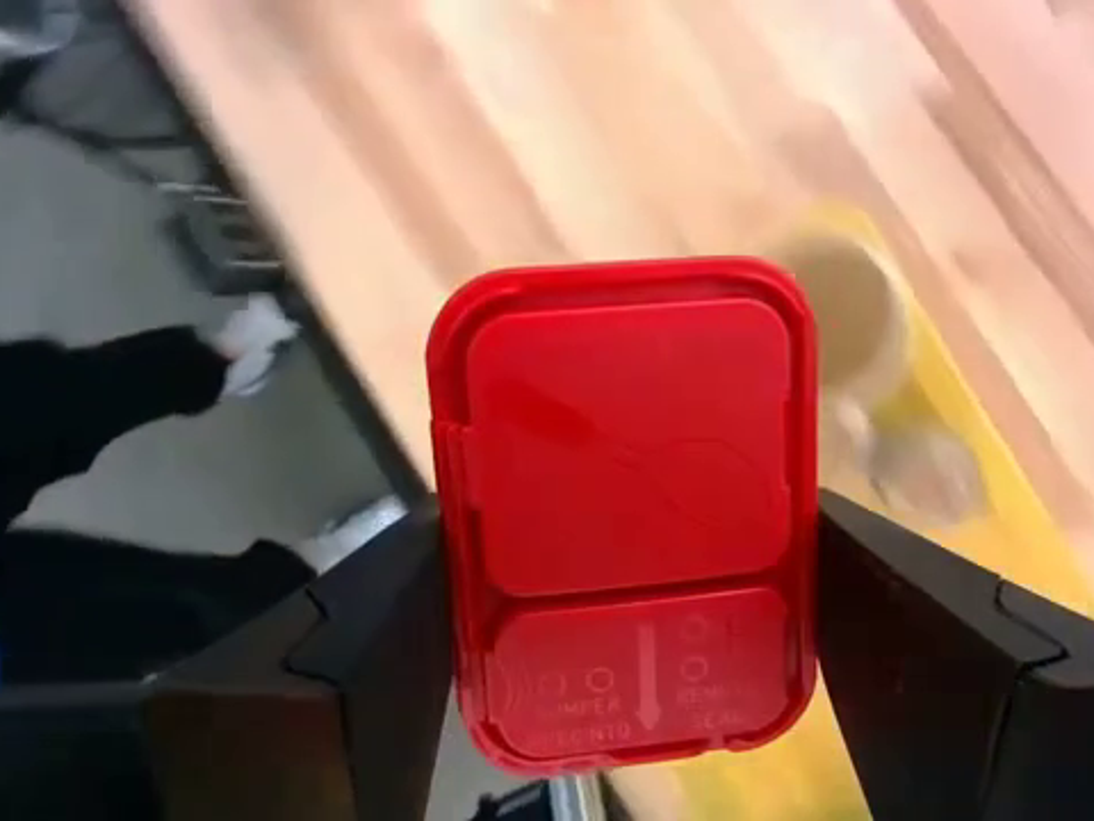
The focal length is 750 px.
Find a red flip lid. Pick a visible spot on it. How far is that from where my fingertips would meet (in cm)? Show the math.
Where the fingertips would meet: at (643, 534), depth ≈ 10.9 cm
Red flip lid: at (623, 514), depth ≈ 8.9 cm
Ahead = object depth - fingertip depth = 8.9 - 10.9 = -2.0 cm
Right of the fingertips ≈ -0.4 cm
Down from the fingertips ≈ -0.6 cm
Total distance = √(ahead² + right² + down²) = √((-2.0)² + (-0.4)² + (-0.6)²) = 2.1 cm
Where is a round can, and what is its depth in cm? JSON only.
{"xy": [848, 297], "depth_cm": 23.4}
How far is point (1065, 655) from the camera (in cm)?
6.3
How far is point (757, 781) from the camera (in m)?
0.377
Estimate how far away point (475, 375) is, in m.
0.085
